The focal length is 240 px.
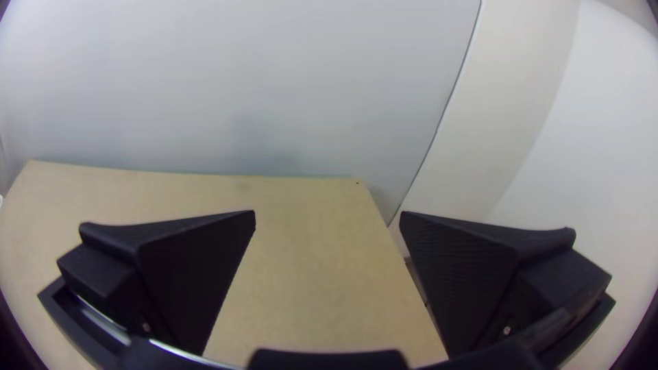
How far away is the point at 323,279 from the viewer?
371mm

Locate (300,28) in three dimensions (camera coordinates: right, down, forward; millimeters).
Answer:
(-62, -275, 447)

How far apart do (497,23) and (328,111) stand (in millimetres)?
628

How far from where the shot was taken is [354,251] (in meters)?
0.436

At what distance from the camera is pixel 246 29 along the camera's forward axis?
0.415m

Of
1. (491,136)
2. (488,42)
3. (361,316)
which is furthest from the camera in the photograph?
(491,136)

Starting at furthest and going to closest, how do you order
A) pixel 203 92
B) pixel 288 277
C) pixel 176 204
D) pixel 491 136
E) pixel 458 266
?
pixel 491 136 → pixel 203 92 → pixel 176 204 → pixel 288 277 → pixel 458 266

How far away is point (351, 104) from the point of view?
23.38 inches

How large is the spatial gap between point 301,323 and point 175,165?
50.2cm

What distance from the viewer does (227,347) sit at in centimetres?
23.0

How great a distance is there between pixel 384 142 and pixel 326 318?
1.711ft

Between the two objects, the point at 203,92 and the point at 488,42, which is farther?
the point at 488,42

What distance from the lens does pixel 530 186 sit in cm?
106.1

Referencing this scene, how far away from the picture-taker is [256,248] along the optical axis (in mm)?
393

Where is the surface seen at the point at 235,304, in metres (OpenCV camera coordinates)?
(-0.146, 0.229, 0.293)

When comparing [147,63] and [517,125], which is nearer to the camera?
[147,63]

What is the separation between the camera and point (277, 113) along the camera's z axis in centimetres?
55.1

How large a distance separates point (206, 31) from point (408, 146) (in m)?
0.657

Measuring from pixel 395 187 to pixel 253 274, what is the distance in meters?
0.625

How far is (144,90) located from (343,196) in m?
0.550

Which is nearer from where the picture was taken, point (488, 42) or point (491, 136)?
point (488, 42)

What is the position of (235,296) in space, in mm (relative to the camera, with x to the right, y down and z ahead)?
(-149, 221, 305)

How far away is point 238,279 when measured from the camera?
1.086 feet
